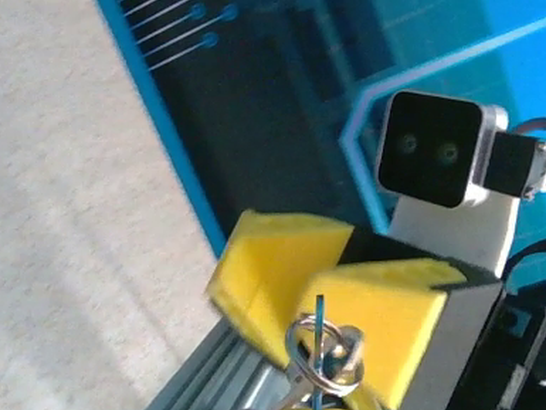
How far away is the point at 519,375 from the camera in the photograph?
0.595 feet

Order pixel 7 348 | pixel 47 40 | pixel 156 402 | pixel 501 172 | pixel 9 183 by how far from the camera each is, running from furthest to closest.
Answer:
pixel 47 40
pixel 156 402
pixel 9 183
pixel 7 348
pixel 501 172

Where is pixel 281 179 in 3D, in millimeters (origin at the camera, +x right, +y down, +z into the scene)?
(12, -33, 735)

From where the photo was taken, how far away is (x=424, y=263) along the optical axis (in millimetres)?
176

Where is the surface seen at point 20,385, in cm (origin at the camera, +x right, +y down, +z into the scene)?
(-18.6, 13.3, 41.1)

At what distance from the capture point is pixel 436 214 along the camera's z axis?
217 millimetres

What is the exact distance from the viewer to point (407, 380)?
0.465 feet

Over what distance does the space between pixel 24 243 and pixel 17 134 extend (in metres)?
0.101

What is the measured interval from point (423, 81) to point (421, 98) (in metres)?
0.467

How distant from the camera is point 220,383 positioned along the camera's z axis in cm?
63.5

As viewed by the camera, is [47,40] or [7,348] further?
[47,40]

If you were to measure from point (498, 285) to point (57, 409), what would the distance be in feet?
1.249

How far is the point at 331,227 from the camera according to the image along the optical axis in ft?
0.639

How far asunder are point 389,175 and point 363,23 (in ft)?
1.576

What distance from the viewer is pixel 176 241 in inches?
25.83

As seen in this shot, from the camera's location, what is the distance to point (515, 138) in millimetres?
198

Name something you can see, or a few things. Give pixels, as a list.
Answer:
- small silver wire ring (332, 356)
- thin dark metal key (318, 324)

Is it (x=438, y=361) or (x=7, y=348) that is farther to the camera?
(x=7, y=348)
